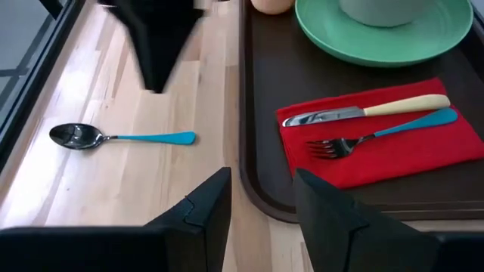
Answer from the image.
If a conveyor moved the blue handle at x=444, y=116 sideways until it reached the gripper, would it carry the blue handle right or left in the camera image?
Left

To tow the blue handle toward the nearer side edge of the picture, do you pull it left?
No

